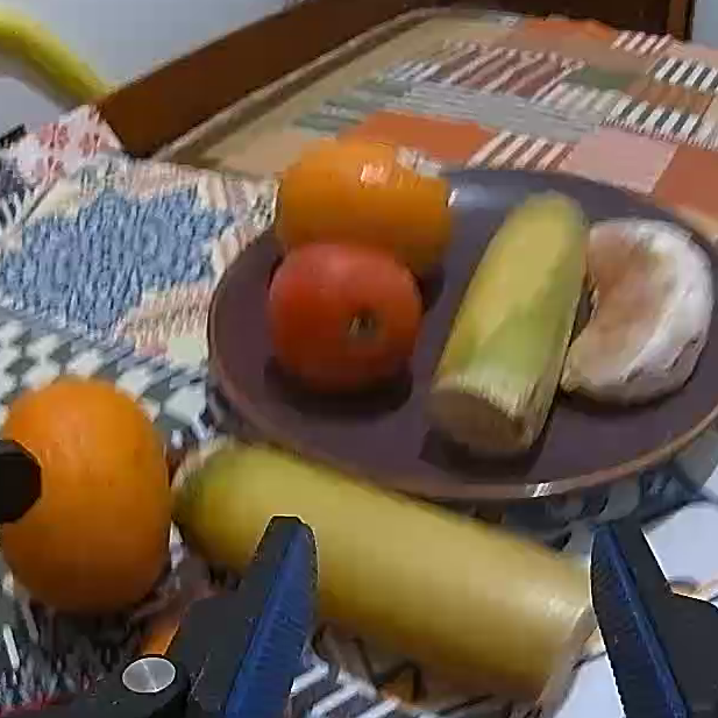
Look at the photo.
Operator: gripper aperture needed for the red fruit located at (x=342, y=304) (inches)?
Robot: 2 in
Operator: Depth of the red fruit located at (x=342, y=304) from the viewer (inches)?
Robot: 8 in
Operator: How far from the camera would you say the dark brown plate located at (x=375, y=435) is (inches)?
Robot: 9 in
